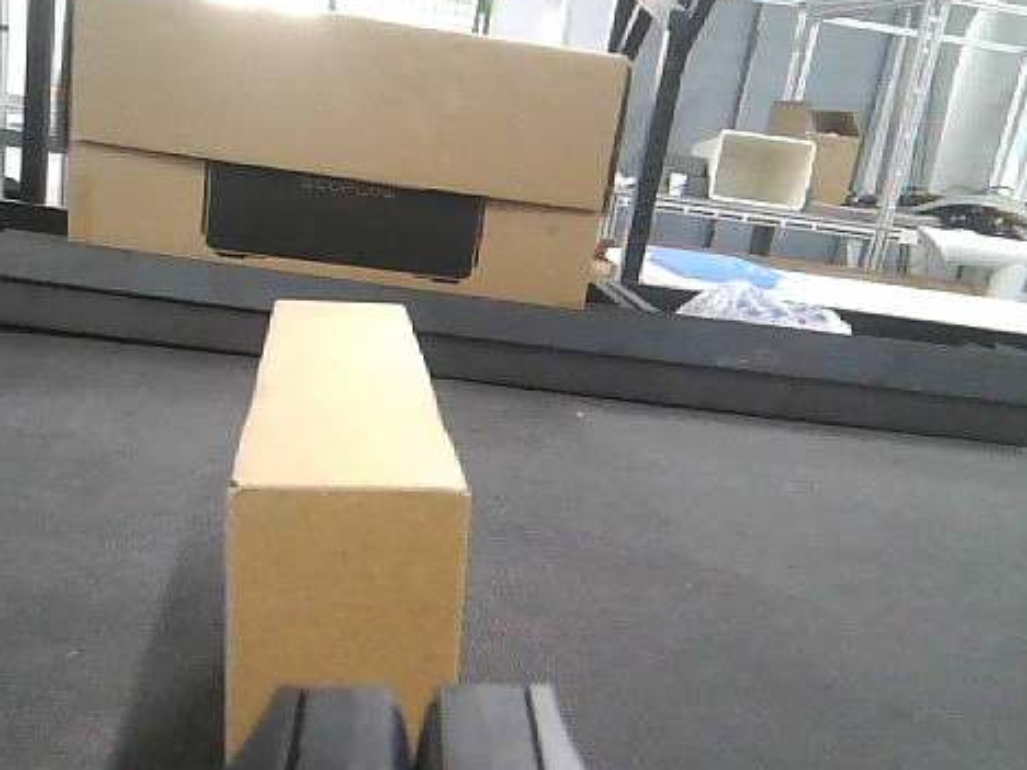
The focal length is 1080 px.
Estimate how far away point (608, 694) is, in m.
0.483
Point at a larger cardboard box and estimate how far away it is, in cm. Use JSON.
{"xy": [354, 145], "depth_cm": 94.0}
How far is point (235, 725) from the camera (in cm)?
32.2
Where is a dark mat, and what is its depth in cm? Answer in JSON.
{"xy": [815, 628], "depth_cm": 58.2}
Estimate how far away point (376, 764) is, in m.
0.098
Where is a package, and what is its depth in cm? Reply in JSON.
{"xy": [347, 529], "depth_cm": 27.6}
